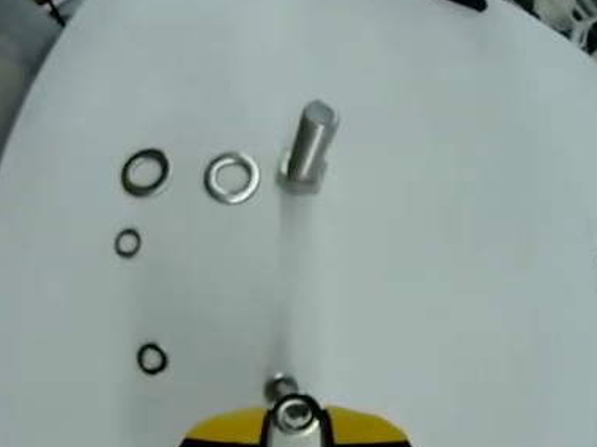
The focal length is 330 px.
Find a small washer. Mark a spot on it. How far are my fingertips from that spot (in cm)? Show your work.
Where the fingertips would meet: pixel (296, 415), depth ≈ 12.5 cm
Small washer: pixel (227, 161), depth ≈ 21.0 cm
Forward = object depth - fingertip depth = 21.0 - 12.5 = 8.5 cm
Right of the fingertips ≈ -4.3 cm
Down from the fingertips ≈ -12.9 cm
Total distance = √(forward² + right² + down²) = √(8.5² + (-4.3)² + (-12.9)²) = 16.0 cm
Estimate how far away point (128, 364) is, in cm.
17.5
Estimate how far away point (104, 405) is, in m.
0.167
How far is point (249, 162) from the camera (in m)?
0.212
